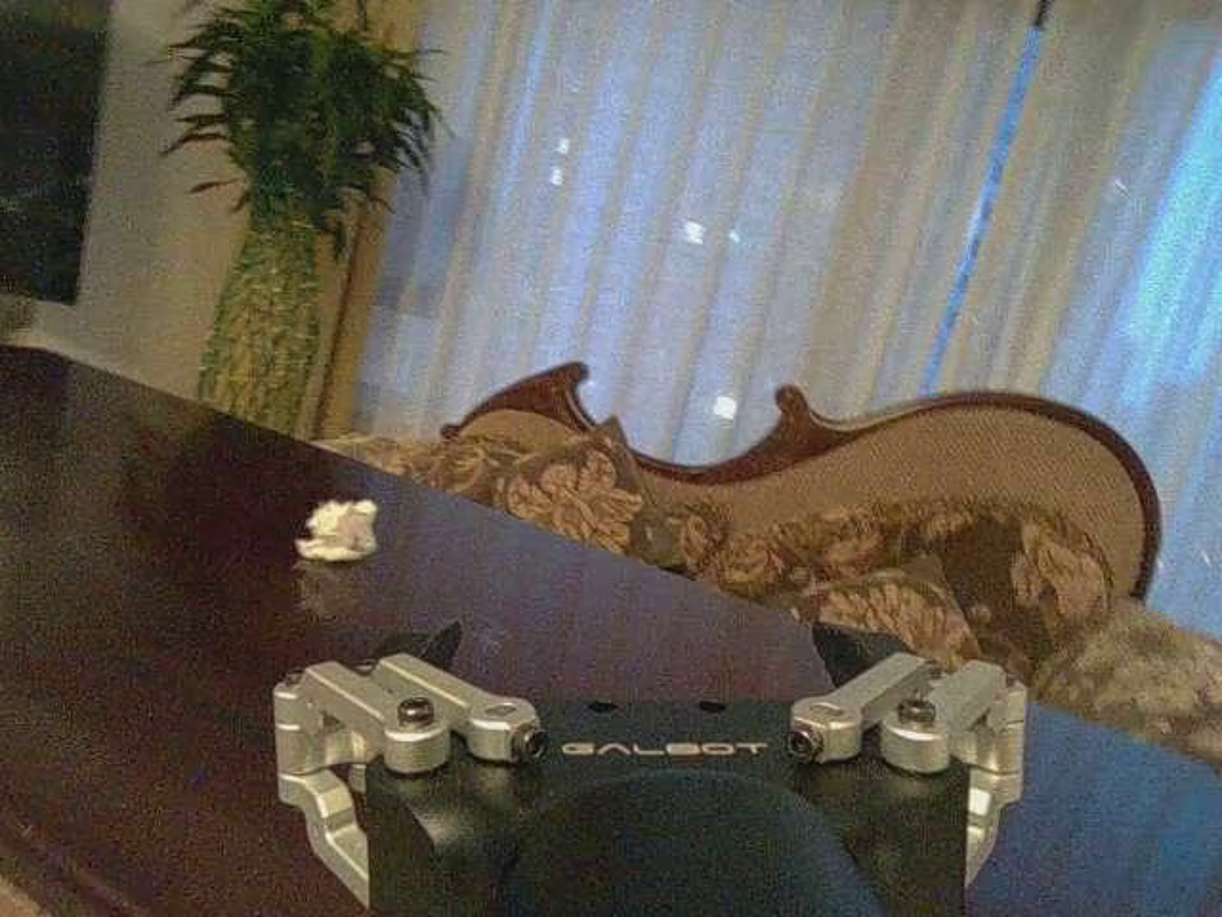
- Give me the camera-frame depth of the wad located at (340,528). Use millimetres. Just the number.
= 456
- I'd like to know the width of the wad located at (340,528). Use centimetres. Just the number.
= 4.3
